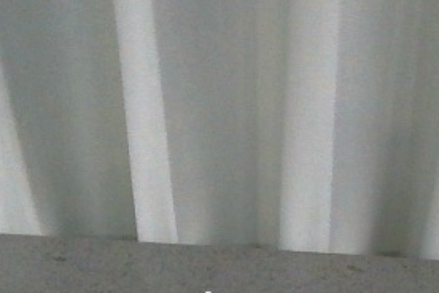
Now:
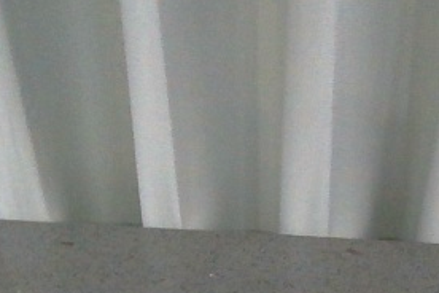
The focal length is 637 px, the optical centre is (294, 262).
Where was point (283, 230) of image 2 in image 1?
[283, 245]
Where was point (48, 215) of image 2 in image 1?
[40, 229]
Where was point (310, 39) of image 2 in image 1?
[312, 50]
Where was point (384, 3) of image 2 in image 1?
[388, 14]
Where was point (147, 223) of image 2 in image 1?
[142, 238]
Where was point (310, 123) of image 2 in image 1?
[311, 136]
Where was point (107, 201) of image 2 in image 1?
[101, 214]
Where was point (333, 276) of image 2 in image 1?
out of view
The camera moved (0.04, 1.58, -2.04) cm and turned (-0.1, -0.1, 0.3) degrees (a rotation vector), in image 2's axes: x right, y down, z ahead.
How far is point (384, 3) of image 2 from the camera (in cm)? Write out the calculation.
In image 1: (388, 14)
Lens distortion: small
With the camera's turn undone = (388, 14) rotated by (0.1, 0.1, -0.3) degrees = (388, 12)
Parallax in y = 12 - 3 = 9 px, too small to triangulate
Estimated depth ≈ 53.5 cm
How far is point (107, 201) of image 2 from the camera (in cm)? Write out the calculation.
In image 1: (101, 214)
Lens distortion: small
With the camera's turn undone = (101, 214) rotated by (0.1, 0.1, -0.3) degrees = (102, 214)
Parallax in y = 214 - 201 = 13 px
Pixels from centre = 214 - 262 = -48 px
Depth = (focal length * move down - pixels from centre * move ahead) / parallax = (637 * 1.58 - (-48) * (-2.04)) / 13 = (1006.46 - 97.92) / 13 = 908.54 / 13 = 69.9 cm
